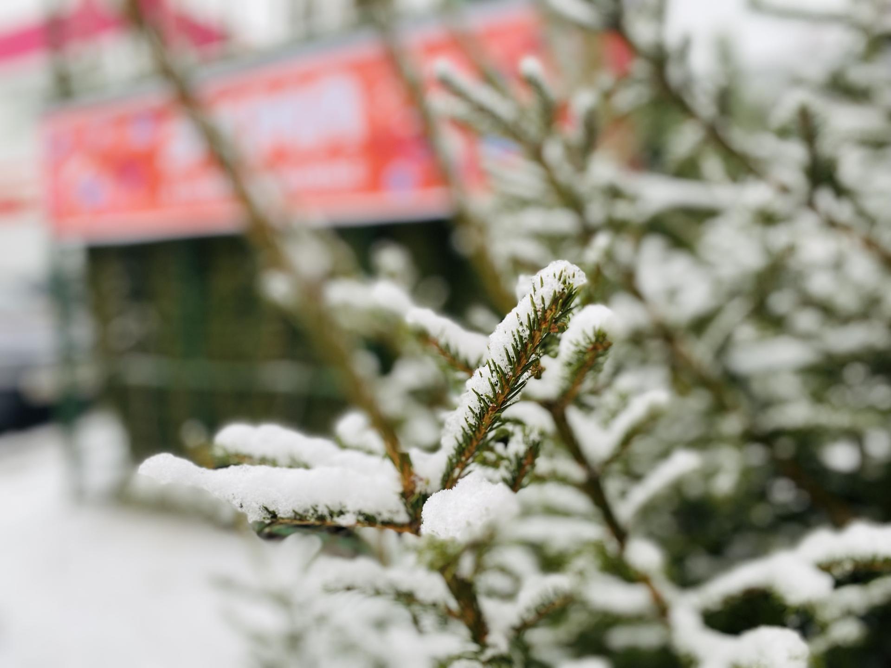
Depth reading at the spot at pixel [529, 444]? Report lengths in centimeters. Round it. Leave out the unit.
35
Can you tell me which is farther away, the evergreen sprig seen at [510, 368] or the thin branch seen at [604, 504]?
thin branch
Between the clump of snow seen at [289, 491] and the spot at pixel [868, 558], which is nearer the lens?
clump of snow seen at [289, 491]
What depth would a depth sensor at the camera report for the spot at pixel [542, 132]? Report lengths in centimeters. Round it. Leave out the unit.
57
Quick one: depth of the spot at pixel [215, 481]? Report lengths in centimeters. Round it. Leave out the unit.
30
